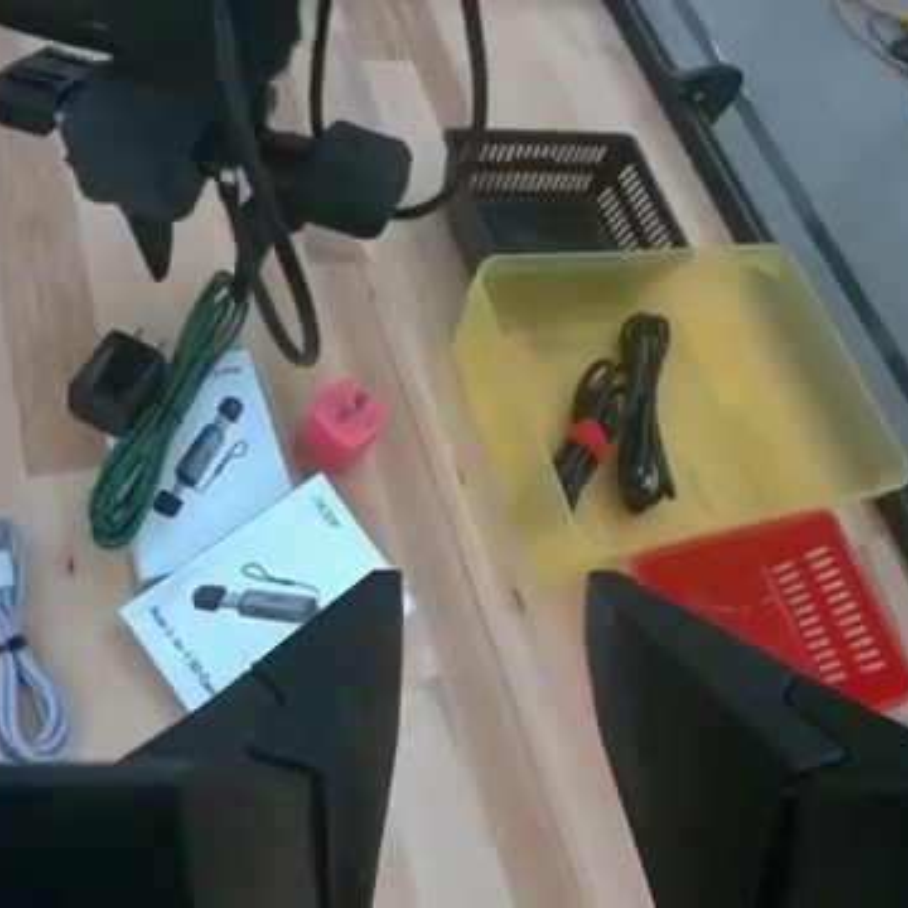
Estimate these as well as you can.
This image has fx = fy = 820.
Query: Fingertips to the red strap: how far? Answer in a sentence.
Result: The fingertips are 386 mm from the red strap.
